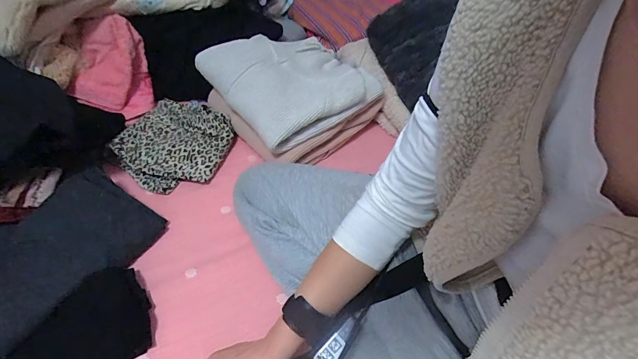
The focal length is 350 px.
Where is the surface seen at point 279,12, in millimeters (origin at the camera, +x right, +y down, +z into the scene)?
(-119, -501, 1047)

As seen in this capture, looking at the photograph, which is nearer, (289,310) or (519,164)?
(519,164)

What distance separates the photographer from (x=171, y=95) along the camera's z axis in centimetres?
101.1

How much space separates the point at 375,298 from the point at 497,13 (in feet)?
1.094

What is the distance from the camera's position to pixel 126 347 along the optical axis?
490 millimetres

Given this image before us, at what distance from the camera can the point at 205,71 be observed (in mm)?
721

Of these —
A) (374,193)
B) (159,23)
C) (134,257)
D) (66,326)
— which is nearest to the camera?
(374,193)

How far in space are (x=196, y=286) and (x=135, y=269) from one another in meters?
0.109

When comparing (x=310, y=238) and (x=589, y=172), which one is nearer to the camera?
(x=589, y=172)

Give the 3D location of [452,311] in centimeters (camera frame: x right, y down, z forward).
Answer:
(14.4, 14.3, 37.5)

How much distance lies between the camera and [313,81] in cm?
71.5

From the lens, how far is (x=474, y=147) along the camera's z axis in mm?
287

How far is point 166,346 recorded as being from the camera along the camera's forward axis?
496 millimetres

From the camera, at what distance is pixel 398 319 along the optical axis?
41.8cm

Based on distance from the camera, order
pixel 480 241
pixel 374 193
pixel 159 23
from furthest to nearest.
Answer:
pixel 159 23, pixel 374 193, pixel 480 241

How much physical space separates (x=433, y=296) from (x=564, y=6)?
11.79 inches

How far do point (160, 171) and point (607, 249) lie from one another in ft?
2.248

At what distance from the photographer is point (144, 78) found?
0.834m

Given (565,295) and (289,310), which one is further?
(289,310)

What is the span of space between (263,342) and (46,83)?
640 mm

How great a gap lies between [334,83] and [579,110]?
0.523 meters

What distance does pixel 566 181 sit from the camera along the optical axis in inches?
8.94

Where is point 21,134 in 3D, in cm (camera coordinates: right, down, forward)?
(-51.6, -7.9, 60.5)
